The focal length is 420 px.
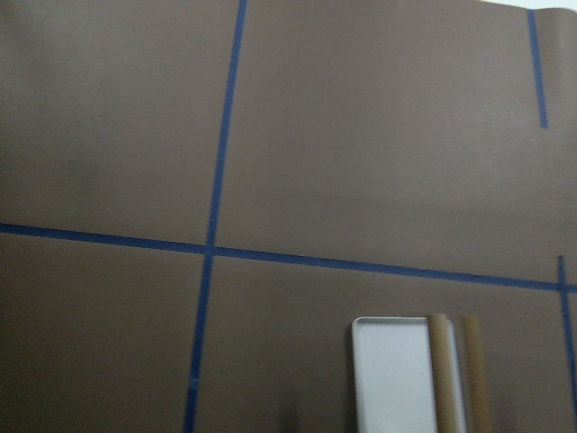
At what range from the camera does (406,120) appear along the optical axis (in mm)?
522

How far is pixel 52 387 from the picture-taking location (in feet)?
1.319

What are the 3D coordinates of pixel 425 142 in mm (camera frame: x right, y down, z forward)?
(168, -93, 515)

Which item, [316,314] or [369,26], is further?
[369,26]

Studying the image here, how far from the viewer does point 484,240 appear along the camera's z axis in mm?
486

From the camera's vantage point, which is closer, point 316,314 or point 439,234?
point 316,314

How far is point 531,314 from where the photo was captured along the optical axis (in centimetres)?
46.5

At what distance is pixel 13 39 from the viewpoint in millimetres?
505

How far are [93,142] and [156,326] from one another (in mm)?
221

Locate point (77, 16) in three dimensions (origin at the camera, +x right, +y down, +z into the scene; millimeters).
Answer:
(-265, -253, 522)

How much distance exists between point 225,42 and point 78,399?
434 mm

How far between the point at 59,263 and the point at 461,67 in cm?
53.9

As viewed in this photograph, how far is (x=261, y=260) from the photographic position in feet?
1.499

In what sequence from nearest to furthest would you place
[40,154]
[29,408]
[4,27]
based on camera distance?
[29,408], [40,154], [4,27]

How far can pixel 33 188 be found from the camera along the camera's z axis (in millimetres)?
455

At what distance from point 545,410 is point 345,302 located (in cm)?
23.7

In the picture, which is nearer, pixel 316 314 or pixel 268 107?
pixel 316 314

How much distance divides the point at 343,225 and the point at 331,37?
255mm

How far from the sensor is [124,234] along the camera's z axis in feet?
1.477

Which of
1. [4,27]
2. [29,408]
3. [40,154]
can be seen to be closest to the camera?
[29,408]

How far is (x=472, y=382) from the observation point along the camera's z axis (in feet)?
1.111

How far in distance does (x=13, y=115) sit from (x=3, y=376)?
11.13 inches

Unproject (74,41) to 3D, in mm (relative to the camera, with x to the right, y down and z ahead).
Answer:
(-262, -216, 511)
